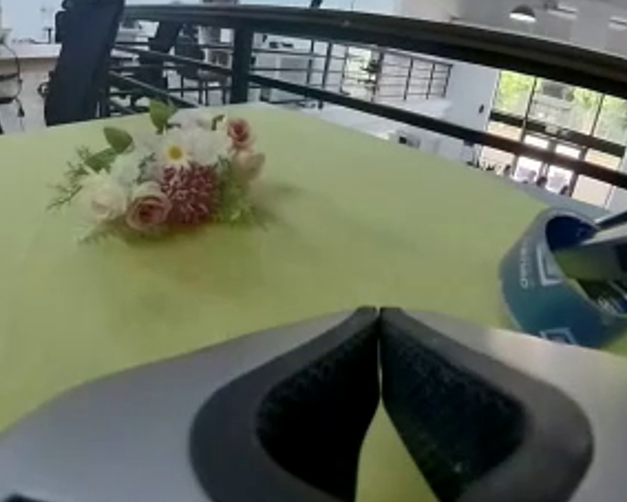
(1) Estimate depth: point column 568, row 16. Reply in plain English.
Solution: Roughly 367.8 centimetres from the viewpoint.
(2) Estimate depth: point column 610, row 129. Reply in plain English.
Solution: Roughly 419.2 centimetres from the viewpoint.
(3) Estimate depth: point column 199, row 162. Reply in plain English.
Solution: Roughly 26.8 centimetres from the viewpoint.
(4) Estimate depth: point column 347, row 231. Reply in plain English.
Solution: Roughly 32.4 centimetres from the viewpoint.
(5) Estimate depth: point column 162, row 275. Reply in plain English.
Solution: Roughly 24.6 centimetres from the viewpoint.
